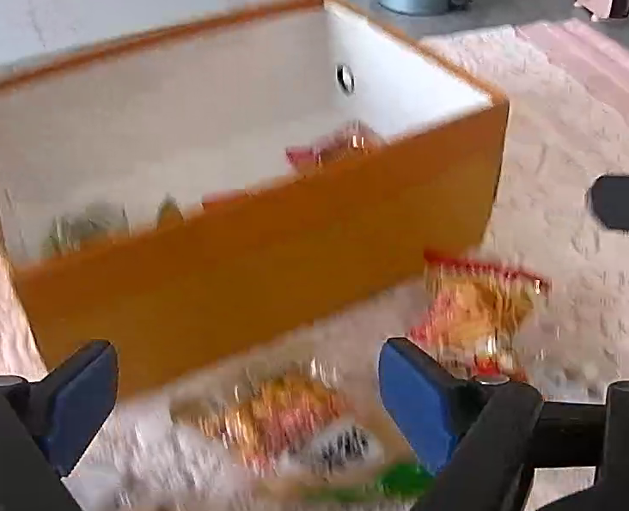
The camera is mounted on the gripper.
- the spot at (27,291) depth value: 26 centimetres
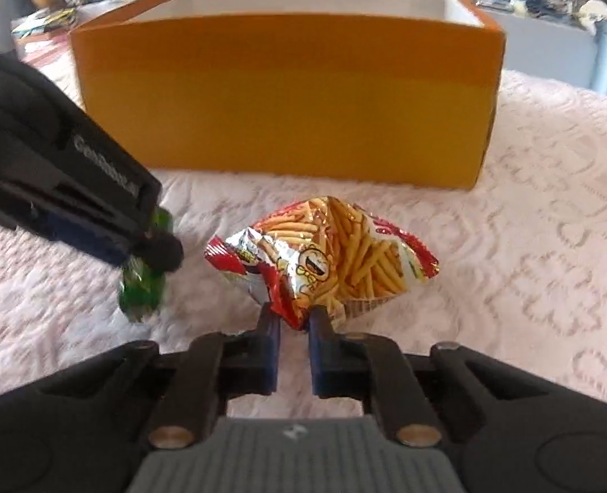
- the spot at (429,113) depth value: 24 centimetres
